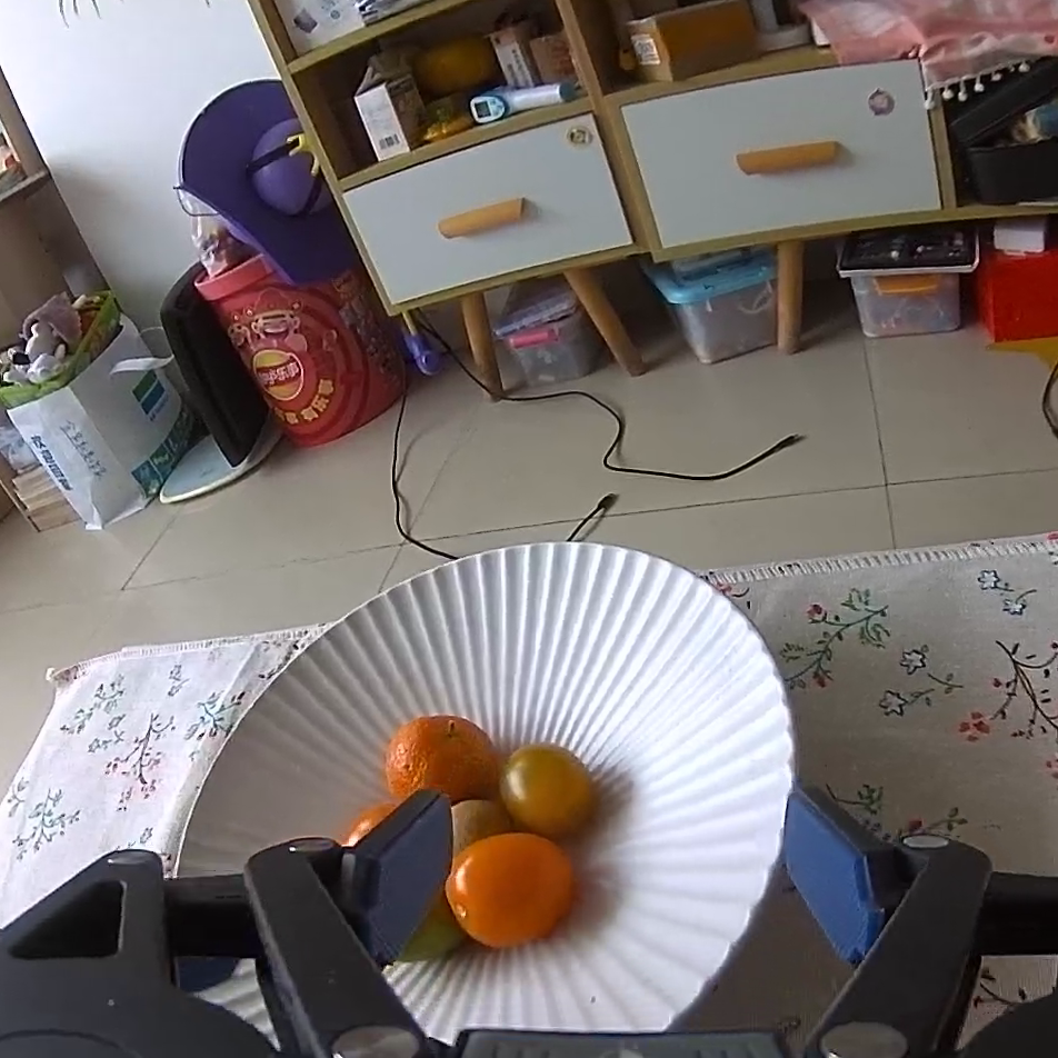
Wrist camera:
Operator: Should the low cabinet at [737, 159] go left or right if it is to be horizontally centred in this photo?
[A] left
[B] right
Robot: A
Operator: For a robot that picked up the orange tomato at [511, 889], which way would it carry it to reach the low cabinet at [737, 159], left or right in the frame?
[A] left
[B] right
Robot: B
Operator: Is the plate at [626, 637] farther from the camera or closer to it than the low cabinet at [737, 159]?
[A] farther
[B] closer
Robot: B
Operator: To end up at the orange tomato at [511, 889], does the low cabinet at [737, 159] have to move farther from the camera or closer to it?
[A] closer
[B] farther
Robot: A
Operator: Determine whether the plate at [626, 637] is down or up from the orange tomato at [511, 889] in the image.
[A] up
[B] down
Robot: A
Operator: For grasp planning: is the width of the orange tomato at [511, 889] more than 6 centimetres?
[A] No
[B] Yes
Robot: A
Operator: The low cabinet at [737, 159] remains still. In the picture, must the plate at [626, 637] travel down or up to get to it?
[A] up
[B] down
Robot: A
